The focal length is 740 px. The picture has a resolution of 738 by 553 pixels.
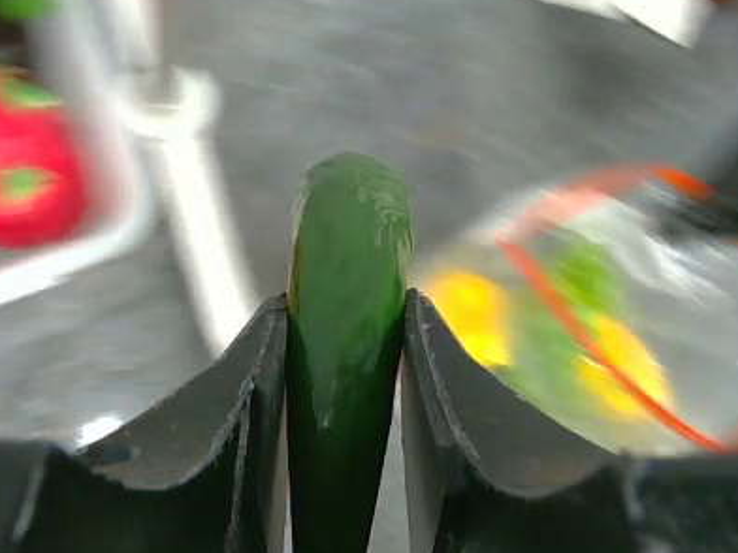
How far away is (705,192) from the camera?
34.6 centimetres

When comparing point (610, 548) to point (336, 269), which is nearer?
point (610, 548)

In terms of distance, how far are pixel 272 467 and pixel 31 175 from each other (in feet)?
1.11

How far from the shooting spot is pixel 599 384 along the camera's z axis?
0.53 meters

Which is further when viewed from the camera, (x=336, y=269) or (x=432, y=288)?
(x=432, y=288)

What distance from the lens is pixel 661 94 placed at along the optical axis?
610 mm

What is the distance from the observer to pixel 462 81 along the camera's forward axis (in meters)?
0.57

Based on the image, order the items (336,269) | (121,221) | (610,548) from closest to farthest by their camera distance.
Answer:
1. (610,548)
2. (336,269)
3. (121,221)

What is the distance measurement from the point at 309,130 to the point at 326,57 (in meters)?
0.06

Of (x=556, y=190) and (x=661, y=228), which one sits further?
(x=556, y=190)

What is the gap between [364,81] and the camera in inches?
21.51

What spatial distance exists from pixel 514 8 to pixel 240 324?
0.34m

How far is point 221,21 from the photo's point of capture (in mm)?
525

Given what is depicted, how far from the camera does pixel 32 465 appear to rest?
0.04m

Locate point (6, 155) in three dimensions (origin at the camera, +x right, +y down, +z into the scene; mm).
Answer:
(-193, -64, 383)

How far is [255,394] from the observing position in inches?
3.73

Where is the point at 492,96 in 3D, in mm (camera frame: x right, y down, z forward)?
(96, -141, 570)

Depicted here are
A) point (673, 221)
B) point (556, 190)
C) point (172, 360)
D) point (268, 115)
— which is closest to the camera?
point (673, 221)

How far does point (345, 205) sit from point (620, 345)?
17.08 inches

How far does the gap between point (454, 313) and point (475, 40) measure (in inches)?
8.76

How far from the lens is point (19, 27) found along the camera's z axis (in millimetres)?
438

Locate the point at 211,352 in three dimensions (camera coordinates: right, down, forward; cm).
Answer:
(-10.4, 5.0, 49.3)

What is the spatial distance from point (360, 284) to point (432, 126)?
443 mm
